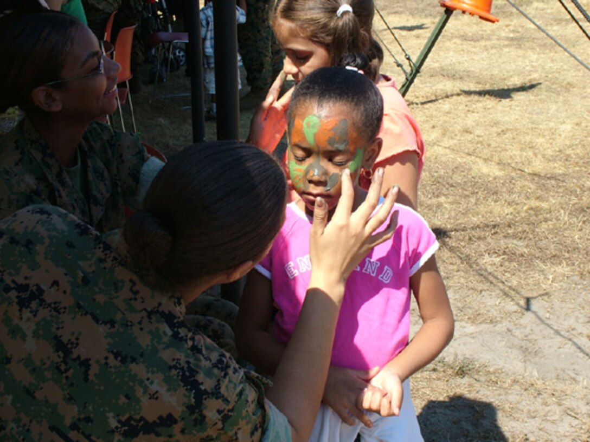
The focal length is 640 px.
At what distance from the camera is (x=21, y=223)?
1.32 metres

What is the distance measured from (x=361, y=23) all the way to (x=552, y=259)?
2761 mm

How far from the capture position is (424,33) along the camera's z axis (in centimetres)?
1222

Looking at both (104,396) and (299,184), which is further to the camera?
(299,184)

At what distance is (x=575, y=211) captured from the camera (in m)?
5.09

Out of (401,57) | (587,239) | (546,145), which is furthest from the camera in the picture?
(401,57)

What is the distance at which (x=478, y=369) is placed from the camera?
128 inches

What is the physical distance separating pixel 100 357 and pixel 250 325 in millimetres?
579

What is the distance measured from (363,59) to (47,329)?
132cm

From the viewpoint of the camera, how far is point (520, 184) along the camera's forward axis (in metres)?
5.64

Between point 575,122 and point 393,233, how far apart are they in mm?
6526

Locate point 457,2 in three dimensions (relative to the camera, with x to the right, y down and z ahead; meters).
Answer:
(1.67, -2.25, 6.62)

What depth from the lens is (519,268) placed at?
14.0ft

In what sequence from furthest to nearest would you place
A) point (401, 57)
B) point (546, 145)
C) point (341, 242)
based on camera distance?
1. point (401, 57)
2. point (546, 145)
3. point (341, 242)

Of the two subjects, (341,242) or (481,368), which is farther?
(481,368)

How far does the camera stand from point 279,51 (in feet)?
27.9

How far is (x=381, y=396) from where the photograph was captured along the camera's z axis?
1.58 meters

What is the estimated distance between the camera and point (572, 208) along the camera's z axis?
5.14 m

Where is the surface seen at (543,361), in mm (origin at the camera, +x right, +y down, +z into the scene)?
(1286, 725, 3330)

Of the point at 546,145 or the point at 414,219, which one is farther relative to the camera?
the point at 546,145

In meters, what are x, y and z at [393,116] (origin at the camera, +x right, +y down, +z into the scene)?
(0.32, -0.33, 2.06)

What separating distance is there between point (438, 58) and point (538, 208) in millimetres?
6075

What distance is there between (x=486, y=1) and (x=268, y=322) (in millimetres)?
5774
